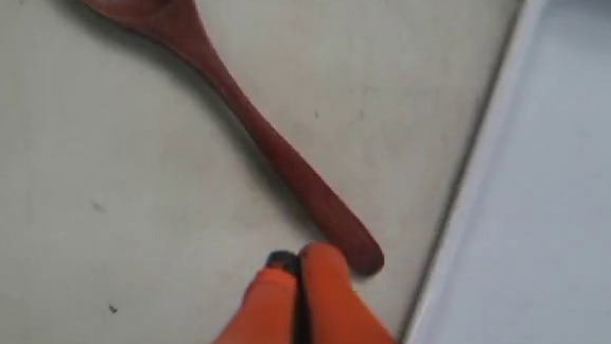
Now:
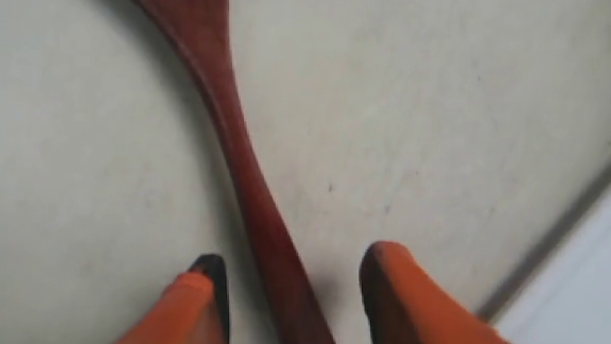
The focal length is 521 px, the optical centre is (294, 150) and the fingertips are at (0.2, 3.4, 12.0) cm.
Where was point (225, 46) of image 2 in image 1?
[205, 40]
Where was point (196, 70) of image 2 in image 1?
[194, 64]
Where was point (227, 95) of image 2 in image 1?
[219, 72]
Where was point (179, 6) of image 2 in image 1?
[169, 28]
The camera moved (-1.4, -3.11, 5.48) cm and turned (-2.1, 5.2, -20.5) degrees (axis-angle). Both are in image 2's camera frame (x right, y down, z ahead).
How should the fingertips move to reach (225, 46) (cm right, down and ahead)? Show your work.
Same point in image 1: (205, 40)
Lens distortion: small
With the camera's turn undone = (205, 40) rotated by (2.1, -5.2, 20.5) degrees = (205, -15)
Shift in y = -15 − 46 = -61 px
Pixels from centre = -15 − 150 = -165 px
Depth = (focal length × move down − pixels from centre × move ahead) / shift = (521 × (-3.11) − (-165) × 5.48) / (-61) = (-1620.31 − (-904.2)) / (-61) = -716.11 / (-61) = 11.7 cm
Right of the camera = (x − centre x) × depth / focal length = (225 − 294) × 11.7 / 521 = -1.5 cm
Down from the camera = (y − centre y) × depth / focal length = (46 − 150) × 11.7 / 521 = -2.3 cm
Offset = (right, down, depth) − fingertips = (-1.5, -2.3, 11.7) − (0.2, 3.4, 12.0) = (-1.7, -5.7, -0.3) cm
Between the fingers? no
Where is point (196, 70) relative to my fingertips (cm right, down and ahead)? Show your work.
Same point in image 1: (194, 64)
Lens distortion: small
With the camera's turn undone = (194, 64) rotated by (2.1, -5.2, 20.5) degrees = (185, 4)
Shift in y = 4 − 70 = -66 px
Pixels from centre = 4 − 150 = -146 px
Depth = (focal length × move down − pixels from centre × move ahead) / shift = (521 × (-3.11) − (-146) × 5.48) / (-66) = (-1620.31 − (-800.08)) / (-66) = -820.23 / (-66) = 12.4 cm
Right of the camera = (x − centre x) × depth / focal length = (196 − 294) × 12.4 / 521 = -2.3 cm
Down from the camera = (y − centre y) × depth / focal length = (70 − 150) × 12.4 / 521 = -1.9 cm
Offset = (right, down, depth) − fingertips = (-2.3, -1.9, 12.4) − (0.2, 3.4, 12.0) = (-2.5, -5.3, 0.4) cm
Between the fingers? no
